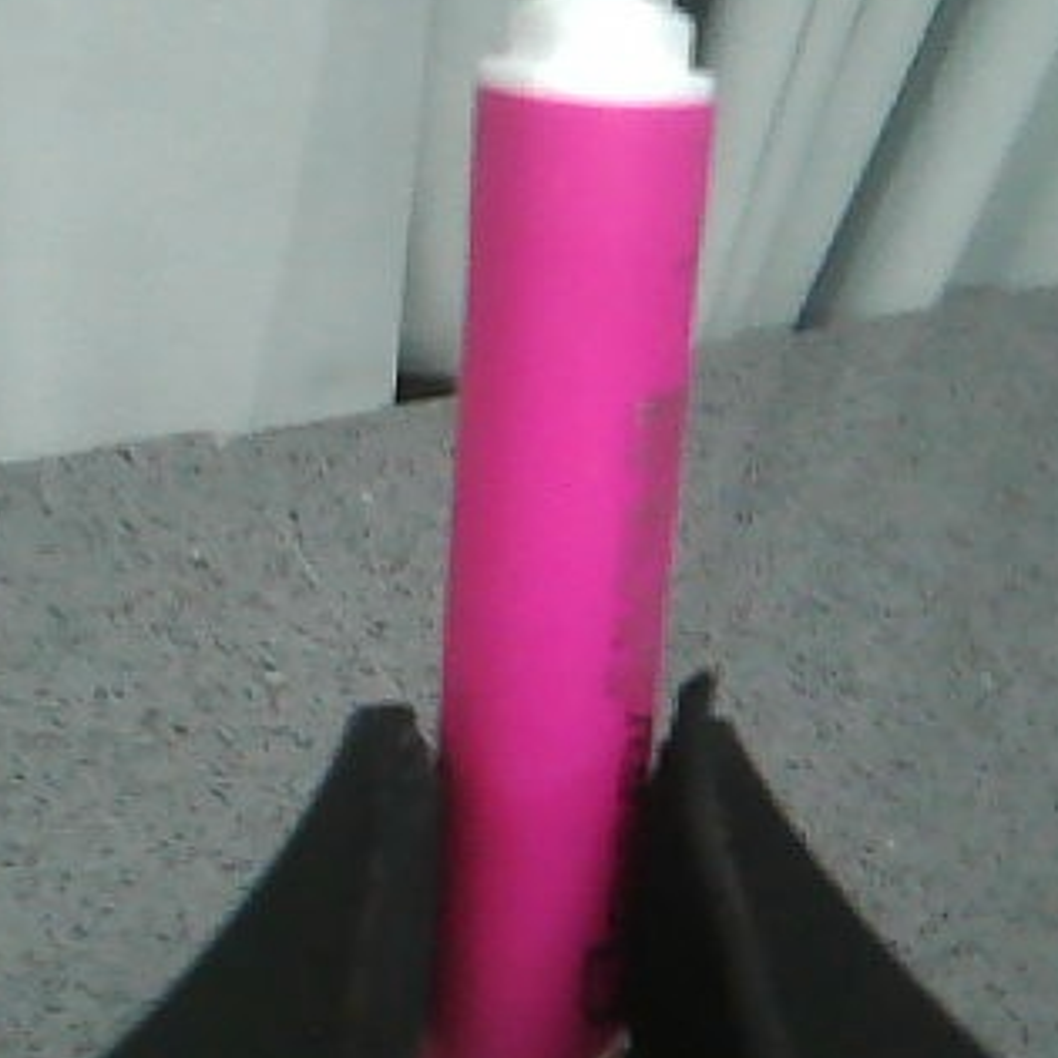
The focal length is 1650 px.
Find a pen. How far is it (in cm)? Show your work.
Position in the image: (552, 636)
Opposite edges: (447, 608), (665, 622)
Apparent span = sqrt((665 - 447)**2 + (622 - 608)**2) = 218 px
True span ~ 1.3 cm
Distance = focal length * true span / apparent span = 1650 * 1.3 / 218 = 9.8 cm
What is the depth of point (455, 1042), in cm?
10.3
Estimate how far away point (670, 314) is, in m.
0.09
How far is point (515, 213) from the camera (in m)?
0.09
